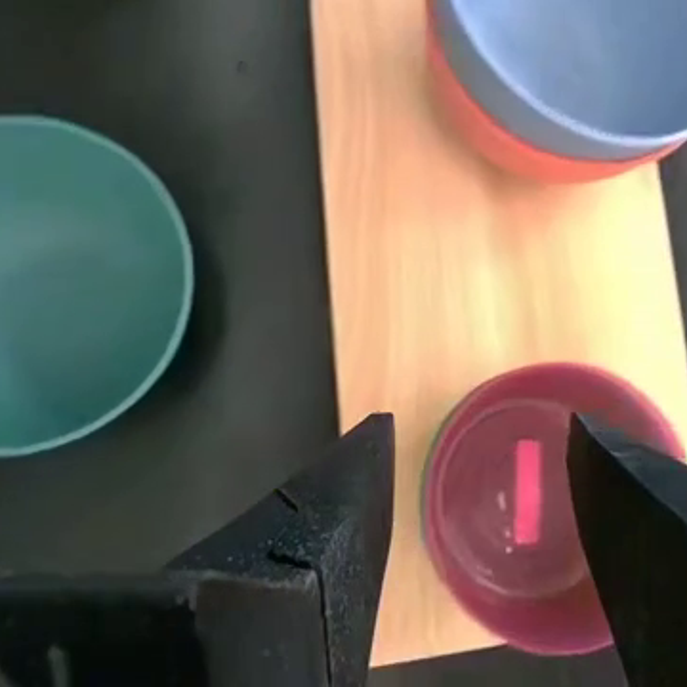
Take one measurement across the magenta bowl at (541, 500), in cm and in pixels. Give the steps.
True size ≈ 11.8 cm
Edge pixels: (488, 628), (590, 367)
Apparent size = √((590 − 488)² + (628 − 367)²) = 280 px
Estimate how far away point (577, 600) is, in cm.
28.0
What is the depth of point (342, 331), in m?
0.320
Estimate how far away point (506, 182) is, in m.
0.351
